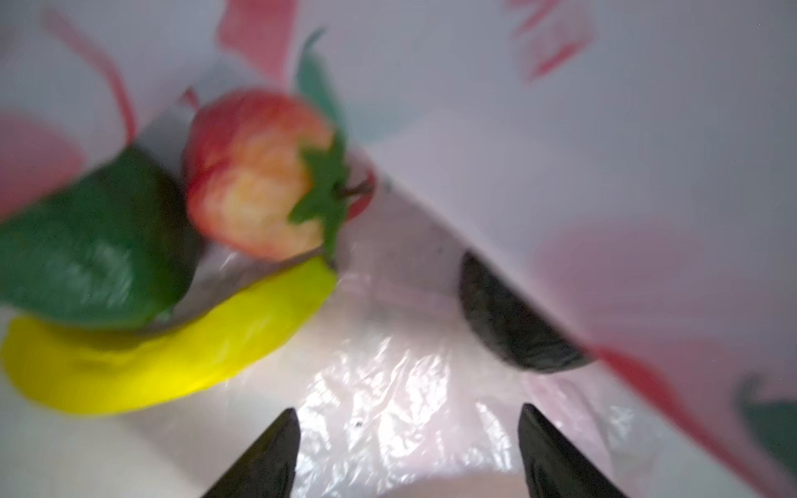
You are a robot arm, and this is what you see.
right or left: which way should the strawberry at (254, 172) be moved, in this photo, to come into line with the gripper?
right
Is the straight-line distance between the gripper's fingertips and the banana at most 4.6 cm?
Nope.
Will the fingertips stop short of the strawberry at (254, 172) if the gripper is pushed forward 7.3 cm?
Nope.
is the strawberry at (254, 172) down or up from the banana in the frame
up
